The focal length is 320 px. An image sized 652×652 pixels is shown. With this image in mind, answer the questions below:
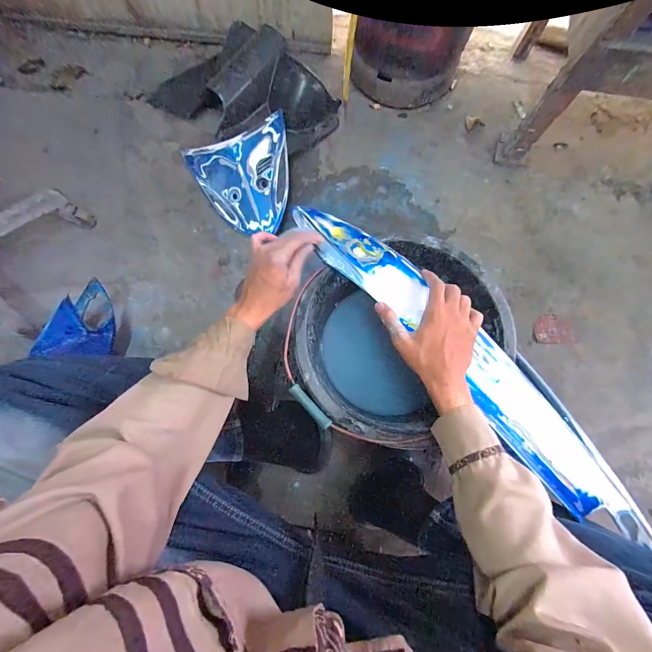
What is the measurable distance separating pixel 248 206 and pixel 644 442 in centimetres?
102.6

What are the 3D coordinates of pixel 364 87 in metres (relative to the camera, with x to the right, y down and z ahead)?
(0.106, -0.650, 0.873)

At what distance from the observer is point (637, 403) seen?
70.5cm

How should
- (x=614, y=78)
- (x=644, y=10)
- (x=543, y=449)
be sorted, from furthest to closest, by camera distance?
1. (x=614, y=78)
2. (x=644, y=10)
3. (x=543, y=449)

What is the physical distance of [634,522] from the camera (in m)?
0.44

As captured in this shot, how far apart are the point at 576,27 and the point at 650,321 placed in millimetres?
647

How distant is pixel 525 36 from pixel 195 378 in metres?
1.26

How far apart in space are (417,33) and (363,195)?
39.2 cm

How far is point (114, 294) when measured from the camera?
737 millimetres

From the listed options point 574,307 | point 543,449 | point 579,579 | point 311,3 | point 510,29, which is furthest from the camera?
point 510,29

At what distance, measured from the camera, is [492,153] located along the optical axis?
2.762 feet

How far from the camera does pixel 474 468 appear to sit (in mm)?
343

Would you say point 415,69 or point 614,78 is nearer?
point 614,78

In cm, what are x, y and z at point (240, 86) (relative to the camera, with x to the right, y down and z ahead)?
(-21.4, -59.8, 80.0)

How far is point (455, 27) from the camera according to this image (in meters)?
0.75

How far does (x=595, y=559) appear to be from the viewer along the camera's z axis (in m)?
0.32

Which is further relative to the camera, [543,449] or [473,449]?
[543,449]

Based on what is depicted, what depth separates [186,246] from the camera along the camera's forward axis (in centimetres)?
78.3

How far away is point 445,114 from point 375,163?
243mm

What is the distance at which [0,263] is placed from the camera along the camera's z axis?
2.267 feet

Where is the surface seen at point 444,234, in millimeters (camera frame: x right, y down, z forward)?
(305, -235, 824)

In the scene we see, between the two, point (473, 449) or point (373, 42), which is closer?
point (473, 449)

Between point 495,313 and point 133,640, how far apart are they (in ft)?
1.73
